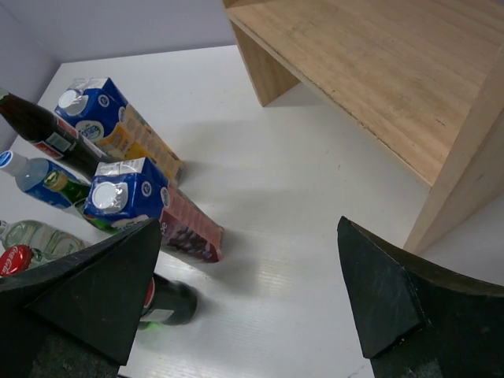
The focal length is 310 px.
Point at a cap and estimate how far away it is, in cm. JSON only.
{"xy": [12, 163], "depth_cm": 43.4}
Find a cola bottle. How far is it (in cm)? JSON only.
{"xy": [37, 125], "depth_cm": 48.4}
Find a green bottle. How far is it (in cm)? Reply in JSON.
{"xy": [57, 181], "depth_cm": 42.0}
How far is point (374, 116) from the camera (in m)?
0.294
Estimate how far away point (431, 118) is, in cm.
27.7
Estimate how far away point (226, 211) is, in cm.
54.1
